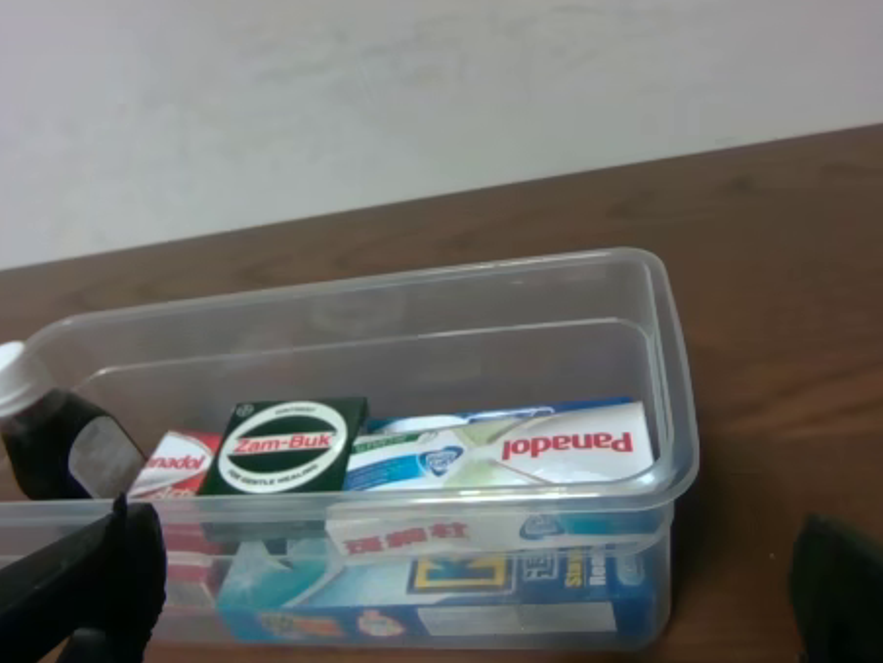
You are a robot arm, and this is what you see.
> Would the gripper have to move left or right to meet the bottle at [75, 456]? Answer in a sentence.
The bottle at [75, 456] lies to the gripper's left.
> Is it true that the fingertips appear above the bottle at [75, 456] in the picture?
No.
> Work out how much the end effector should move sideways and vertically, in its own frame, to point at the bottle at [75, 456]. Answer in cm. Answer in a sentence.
To center the bottle at [75, 456] on the tool axis, the gripper moves 18.6cm left and 10.4cm down.
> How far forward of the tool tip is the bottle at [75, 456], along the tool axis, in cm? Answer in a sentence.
The approach depth from the fingertips to the bottle at [75, 456] is about 16.7cm.
